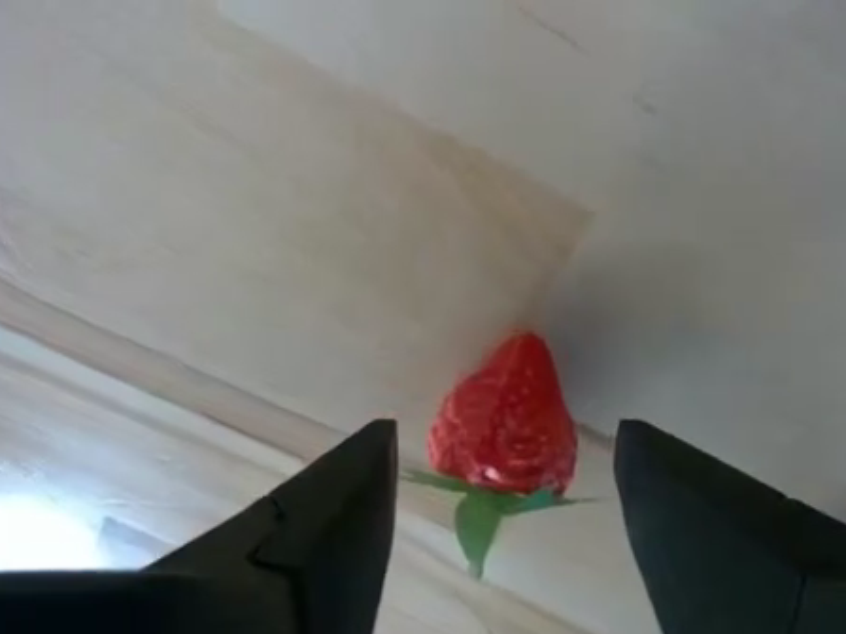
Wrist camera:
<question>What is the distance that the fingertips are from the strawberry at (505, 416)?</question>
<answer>13 mm</answer>
